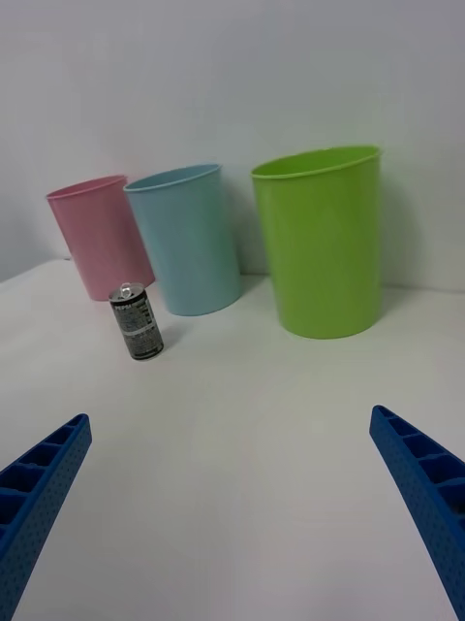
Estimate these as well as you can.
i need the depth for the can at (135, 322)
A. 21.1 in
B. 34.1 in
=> A.
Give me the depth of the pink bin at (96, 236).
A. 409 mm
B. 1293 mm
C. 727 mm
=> C.
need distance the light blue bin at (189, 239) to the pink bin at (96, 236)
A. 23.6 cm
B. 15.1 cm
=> A.
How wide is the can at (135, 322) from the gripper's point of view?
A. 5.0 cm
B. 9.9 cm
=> A.
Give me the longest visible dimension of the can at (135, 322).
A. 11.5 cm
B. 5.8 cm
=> A.
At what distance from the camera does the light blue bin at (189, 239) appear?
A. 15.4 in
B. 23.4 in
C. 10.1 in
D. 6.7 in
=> B.
